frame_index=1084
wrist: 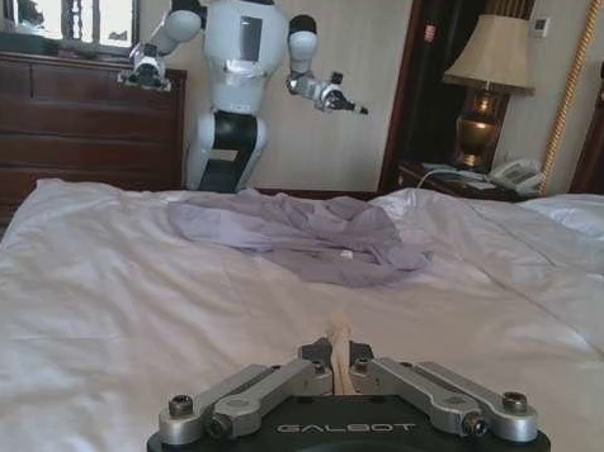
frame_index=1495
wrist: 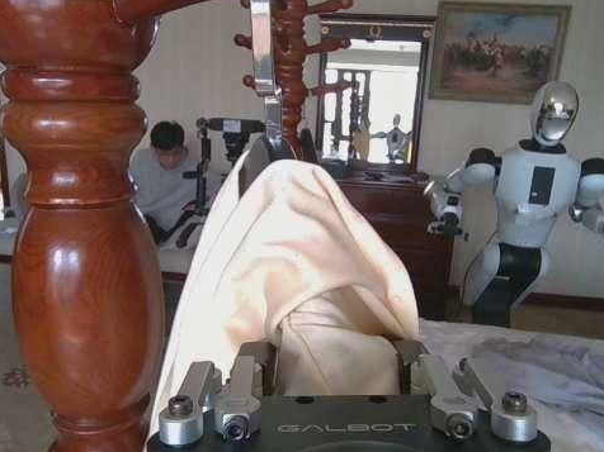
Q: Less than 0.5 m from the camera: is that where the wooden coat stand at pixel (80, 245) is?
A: Yes
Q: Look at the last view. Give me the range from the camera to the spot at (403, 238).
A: Around 3.11 m
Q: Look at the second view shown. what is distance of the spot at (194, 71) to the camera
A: Around 3.49 m
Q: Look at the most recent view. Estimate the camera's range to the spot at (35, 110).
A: Around 0.25 m
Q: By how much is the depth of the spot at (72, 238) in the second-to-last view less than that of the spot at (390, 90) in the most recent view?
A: 2.27 m
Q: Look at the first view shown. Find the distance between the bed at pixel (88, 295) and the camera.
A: Around 0.84 m
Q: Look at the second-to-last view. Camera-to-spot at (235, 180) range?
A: Around 2.19 m
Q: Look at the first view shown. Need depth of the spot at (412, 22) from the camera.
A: Around 3.49 m
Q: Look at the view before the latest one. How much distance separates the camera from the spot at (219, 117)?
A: Around 1.84 m
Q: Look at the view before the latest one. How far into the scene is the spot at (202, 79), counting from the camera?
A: Around 3.21 m
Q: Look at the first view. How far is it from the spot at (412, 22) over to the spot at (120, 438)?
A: Around 3.51 m
